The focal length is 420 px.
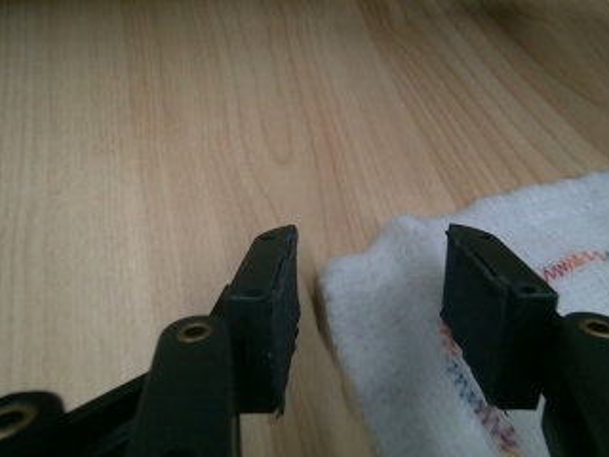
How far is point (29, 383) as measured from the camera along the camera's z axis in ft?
0.33

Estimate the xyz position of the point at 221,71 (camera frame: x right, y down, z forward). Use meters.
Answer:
(-0.029, -0.056, 0.149)

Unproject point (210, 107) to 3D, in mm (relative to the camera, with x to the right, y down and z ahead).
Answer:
(-31, -40, 141)

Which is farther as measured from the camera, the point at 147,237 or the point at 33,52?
the point at 33,52

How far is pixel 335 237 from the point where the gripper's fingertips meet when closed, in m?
0.01

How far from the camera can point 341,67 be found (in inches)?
6.04

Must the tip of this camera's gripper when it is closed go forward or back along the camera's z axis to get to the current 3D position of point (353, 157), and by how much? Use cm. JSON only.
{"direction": "forward", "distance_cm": 2.3}

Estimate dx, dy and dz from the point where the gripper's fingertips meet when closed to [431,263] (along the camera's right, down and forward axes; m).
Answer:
(0.018, 0.004, 0.005)

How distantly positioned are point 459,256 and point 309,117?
0.259ft

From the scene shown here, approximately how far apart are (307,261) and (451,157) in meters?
0.06

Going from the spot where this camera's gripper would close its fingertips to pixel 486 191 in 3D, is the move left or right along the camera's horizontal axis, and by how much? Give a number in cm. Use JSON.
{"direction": "right", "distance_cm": 4.1}

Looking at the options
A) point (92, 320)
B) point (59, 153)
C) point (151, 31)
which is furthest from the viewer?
point (151, 31)

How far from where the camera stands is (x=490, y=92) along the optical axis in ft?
0.50

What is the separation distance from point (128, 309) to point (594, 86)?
18.5cm

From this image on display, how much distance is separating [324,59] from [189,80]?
0.162 ft

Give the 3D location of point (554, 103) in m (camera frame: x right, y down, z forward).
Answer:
(0.096, -0.048, 0.150)

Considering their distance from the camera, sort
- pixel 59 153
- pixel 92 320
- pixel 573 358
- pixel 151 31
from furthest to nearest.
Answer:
pixel 151 31, pixel 59 153, pixel 92 320, pixel 573 358

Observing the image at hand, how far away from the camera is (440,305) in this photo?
111mm

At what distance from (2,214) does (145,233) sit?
3.9 centimetres

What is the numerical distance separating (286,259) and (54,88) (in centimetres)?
11.2

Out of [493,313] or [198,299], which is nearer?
[493,313]

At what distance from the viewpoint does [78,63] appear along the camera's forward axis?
0.485ft

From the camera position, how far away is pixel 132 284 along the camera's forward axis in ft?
0.37

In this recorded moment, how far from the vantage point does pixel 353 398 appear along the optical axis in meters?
0.10

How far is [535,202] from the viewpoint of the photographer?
0.422ft

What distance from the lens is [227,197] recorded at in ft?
0.41

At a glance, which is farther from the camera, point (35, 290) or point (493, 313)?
point (35, 290)
